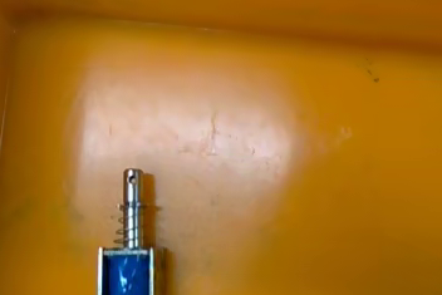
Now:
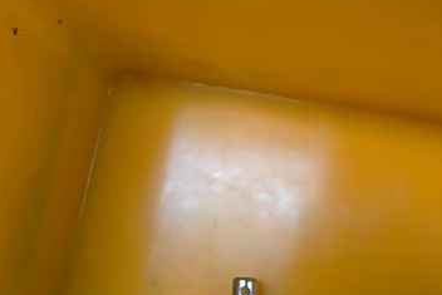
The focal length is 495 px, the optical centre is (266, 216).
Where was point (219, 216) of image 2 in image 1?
[113, 125]
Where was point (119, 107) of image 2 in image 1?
[26, 42]
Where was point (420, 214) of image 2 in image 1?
[271, 110]
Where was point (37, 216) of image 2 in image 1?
out of view
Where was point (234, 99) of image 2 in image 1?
[119, 29]
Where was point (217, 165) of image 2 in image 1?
[109, 84]
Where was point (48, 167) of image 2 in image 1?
out of view
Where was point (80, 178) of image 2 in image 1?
out of view
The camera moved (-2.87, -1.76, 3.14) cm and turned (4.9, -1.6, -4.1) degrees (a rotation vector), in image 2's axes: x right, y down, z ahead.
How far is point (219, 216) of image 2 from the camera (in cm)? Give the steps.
In image 1: (113, 125)
Lens distortion: small
Corrected for the turn = (113, 125) rotated by (-4.9, 1.6, 4.1) degrees = (135, 159)
Parallax in x = 135 - 219 = -84 px
Pixels from centre = 135 - 266 = -131 px
Depth = (focal length * move right - pixels from centre * move ahead) / parallax = (495 * (-2.87) - (-131) * 3.14) / (-84) = (-1420.65 - (-411.34)) / (-84) = -1009.31 / (-84) = 12.0 cm
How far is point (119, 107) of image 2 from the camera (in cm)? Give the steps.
In image 1: (26, 42)
Lens distortion: small
Corrected for the turn = (26, 42) rotated by (-4.9, 1.6, 4.1) degrees = (60, 75)
Parallax in x = 60 - 119 = -59 px
Pixels from centre = 60 - 266 = -206 px
Depth = (focal length * move right - pixels from centre * move ahead) / parallax = (495 * (-2.87) - (-206) * 3.14) / (-59) = (-1420.65 - (-646.84)) / (-59) = -773.81 / (-59) = 13.1 cm
